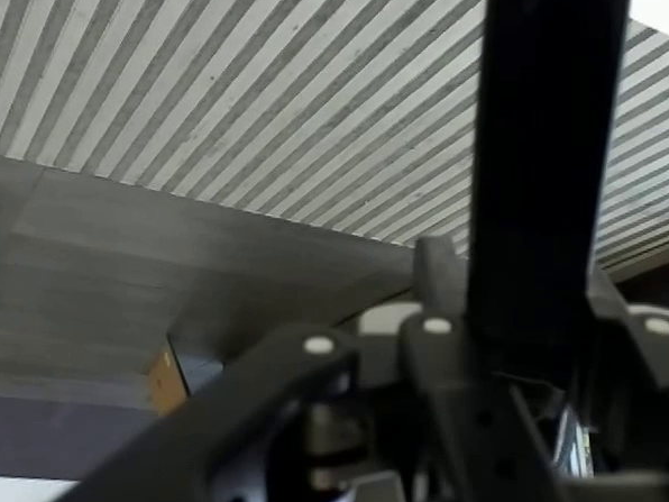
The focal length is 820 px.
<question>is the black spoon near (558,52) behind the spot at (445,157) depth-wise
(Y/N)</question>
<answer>N</answer>
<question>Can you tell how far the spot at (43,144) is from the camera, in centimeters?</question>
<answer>210.7 centimeters</answer>
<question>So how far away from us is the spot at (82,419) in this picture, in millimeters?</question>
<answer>4726 millimeters</answer>
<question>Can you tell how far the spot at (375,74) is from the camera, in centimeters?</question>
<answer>183.9 centimeters</answer>
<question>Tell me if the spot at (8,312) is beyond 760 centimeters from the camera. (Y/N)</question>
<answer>N</answer>
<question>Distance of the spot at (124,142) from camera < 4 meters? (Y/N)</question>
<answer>Y</answer>
